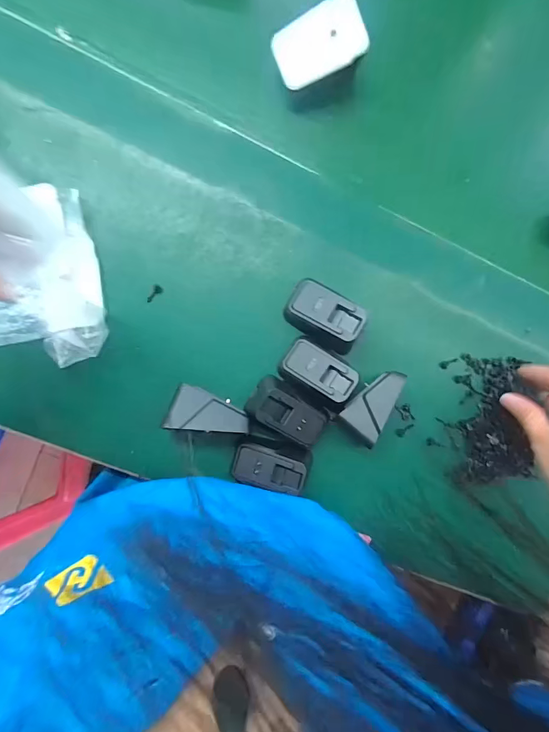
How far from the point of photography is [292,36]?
1.063ft

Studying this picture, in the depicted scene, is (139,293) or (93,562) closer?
(93,562)

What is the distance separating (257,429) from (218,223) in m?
0.178

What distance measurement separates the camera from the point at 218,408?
0.312m

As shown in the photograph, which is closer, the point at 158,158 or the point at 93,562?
the point at 93,562

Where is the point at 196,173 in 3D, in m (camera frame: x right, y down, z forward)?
(-0.062, -0.157, 0.351)

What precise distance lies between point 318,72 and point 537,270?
0.265m

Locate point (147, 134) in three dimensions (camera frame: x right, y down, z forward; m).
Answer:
(-0.100, -0.184, 0.348)

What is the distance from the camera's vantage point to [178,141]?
0.352 m

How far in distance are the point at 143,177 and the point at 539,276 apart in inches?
14.77

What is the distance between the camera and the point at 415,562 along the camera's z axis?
360 millimetres

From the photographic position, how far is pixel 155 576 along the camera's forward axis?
0.194m

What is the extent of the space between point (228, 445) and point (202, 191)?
0.213 m

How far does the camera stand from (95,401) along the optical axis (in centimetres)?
34.0

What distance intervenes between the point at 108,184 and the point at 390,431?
0.314 meters

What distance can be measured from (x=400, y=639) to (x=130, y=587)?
0.131 m

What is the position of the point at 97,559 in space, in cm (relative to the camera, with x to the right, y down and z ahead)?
(-8.9, 10.1, 20.2)

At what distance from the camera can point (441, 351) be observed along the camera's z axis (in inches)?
13.71

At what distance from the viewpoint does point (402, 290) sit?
0.337 metres

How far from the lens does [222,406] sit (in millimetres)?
313
